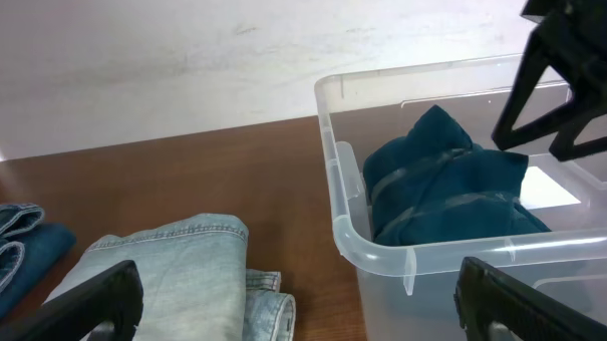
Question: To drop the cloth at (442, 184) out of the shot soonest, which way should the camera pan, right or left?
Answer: left

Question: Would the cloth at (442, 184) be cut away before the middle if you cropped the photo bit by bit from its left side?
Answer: no

